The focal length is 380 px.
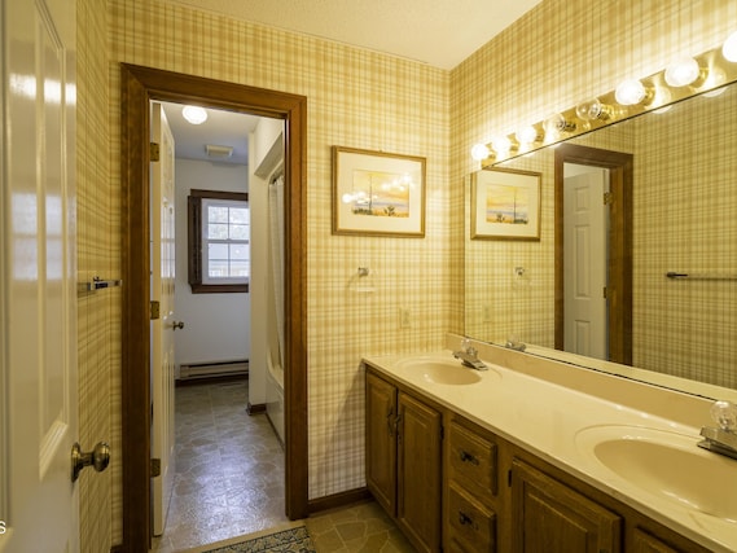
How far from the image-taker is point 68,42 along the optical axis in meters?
0.78

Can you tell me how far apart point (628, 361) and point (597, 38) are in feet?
4.24

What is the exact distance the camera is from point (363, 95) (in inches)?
85.5

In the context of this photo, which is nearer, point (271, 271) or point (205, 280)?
point (271, 271)

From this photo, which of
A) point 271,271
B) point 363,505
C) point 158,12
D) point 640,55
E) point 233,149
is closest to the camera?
point 640,55

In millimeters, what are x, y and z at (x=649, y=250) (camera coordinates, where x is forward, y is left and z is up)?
(1329, -997, 92)

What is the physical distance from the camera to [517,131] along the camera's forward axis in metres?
1.92

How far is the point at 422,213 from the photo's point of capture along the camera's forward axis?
7.57ft

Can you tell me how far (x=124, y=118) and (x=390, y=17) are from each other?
1.34 m

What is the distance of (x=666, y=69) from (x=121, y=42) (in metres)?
2.19

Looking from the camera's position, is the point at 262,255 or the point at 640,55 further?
the point at 262,255

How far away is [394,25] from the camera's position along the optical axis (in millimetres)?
1963

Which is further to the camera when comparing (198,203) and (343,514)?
(198,203)

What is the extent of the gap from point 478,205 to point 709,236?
111cm

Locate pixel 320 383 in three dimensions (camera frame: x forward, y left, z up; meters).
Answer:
(2.10, 0.26, -0.59)

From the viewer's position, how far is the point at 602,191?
150 centimetres

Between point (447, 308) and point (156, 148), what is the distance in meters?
1.81

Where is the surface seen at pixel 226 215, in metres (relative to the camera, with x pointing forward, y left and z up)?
(4.68, 1.72, 0.74)

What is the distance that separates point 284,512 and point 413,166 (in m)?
2.08

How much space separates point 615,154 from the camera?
1441 millimetres

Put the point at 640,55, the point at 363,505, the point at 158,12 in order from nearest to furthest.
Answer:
the point at 640,55 < the point at 158,12 < the point at 363,505

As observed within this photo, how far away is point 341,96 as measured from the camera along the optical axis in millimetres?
2126

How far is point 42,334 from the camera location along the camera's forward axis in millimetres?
586
